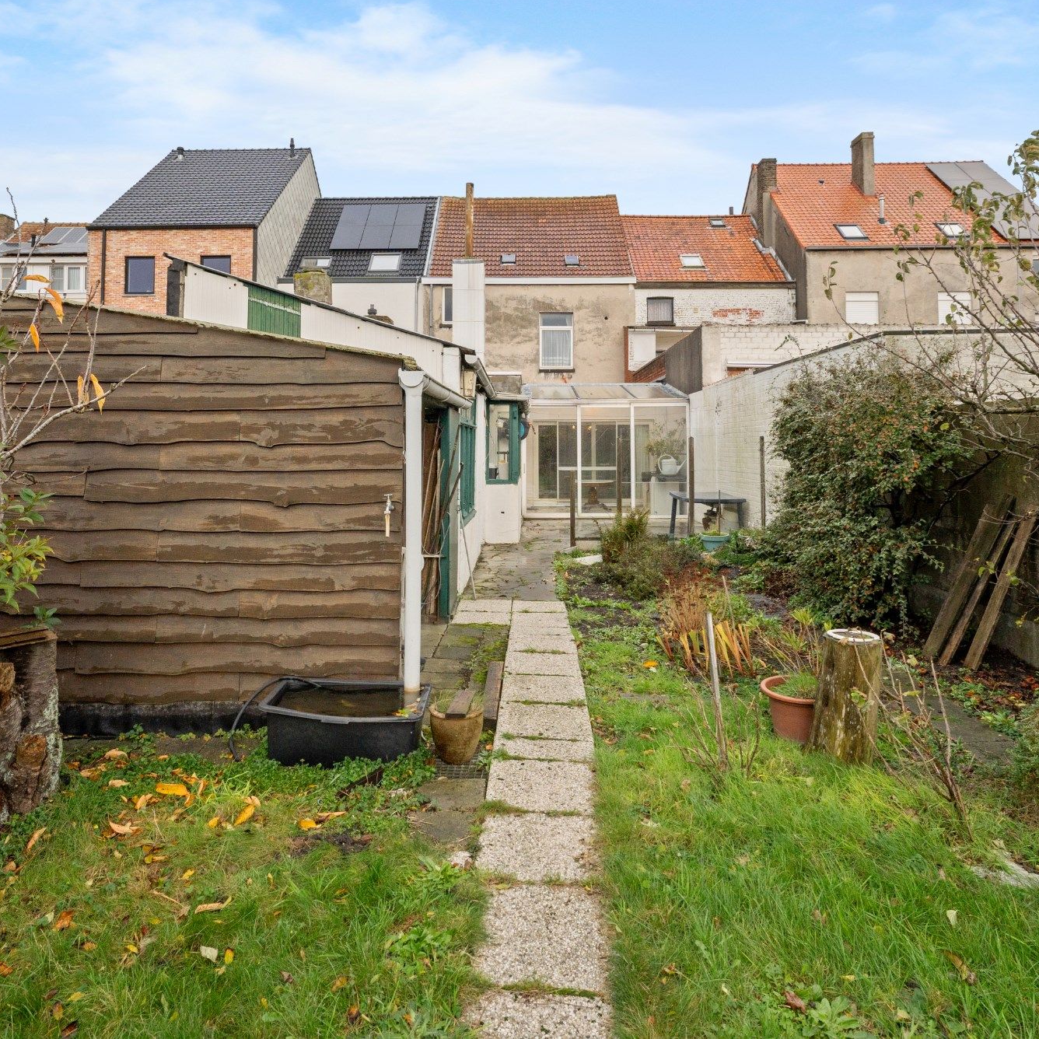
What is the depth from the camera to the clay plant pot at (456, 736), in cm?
447.3
